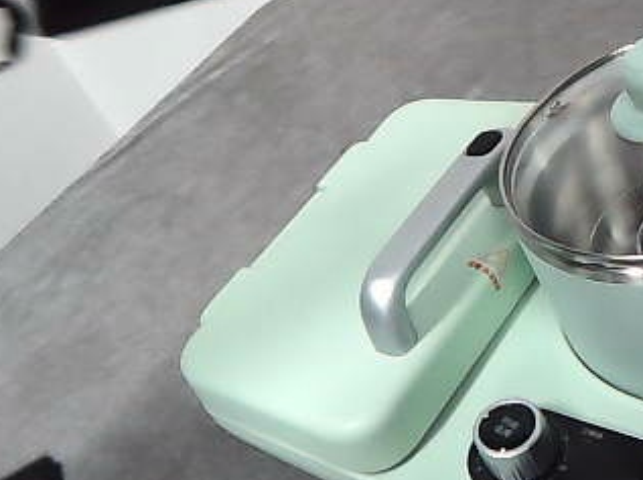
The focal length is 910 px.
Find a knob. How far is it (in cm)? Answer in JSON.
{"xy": [516, 440], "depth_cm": 40.0}
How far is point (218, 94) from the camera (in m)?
1.015
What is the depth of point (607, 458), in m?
0.395
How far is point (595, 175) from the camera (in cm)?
42.0
